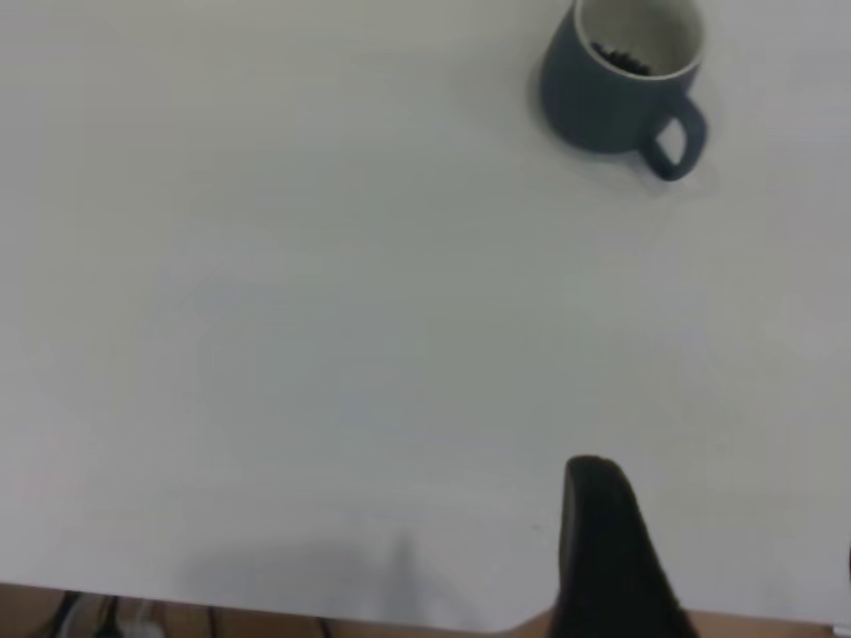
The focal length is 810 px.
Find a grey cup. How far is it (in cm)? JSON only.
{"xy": [620, 79], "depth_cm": 48.5}
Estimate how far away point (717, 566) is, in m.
0.489
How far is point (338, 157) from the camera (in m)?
0.540
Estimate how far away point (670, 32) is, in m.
0.524
